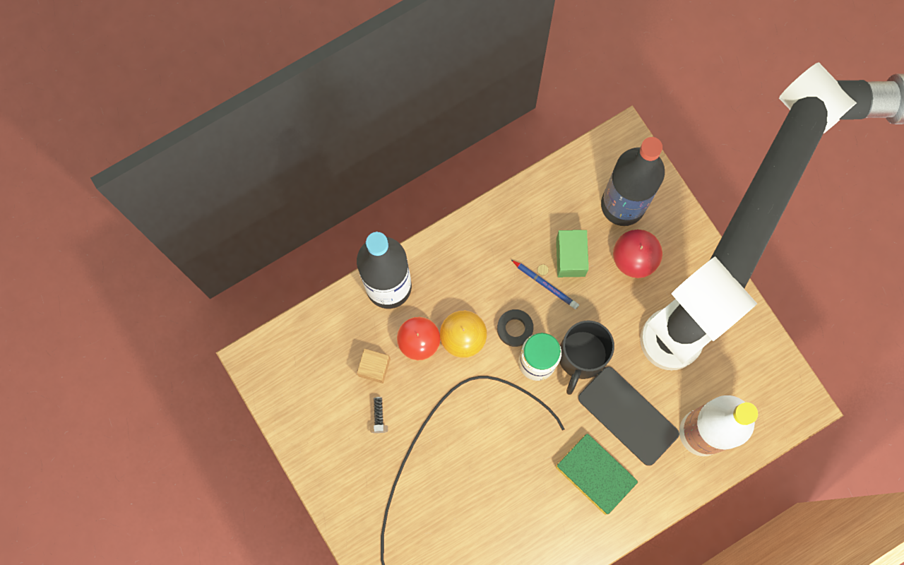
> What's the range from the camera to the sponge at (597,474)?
The depth is 1.89 m.
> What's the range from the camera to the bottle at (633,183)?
The depth is 1.81 m.
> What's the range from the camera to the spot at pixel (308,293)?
The depth is 2.61 m.
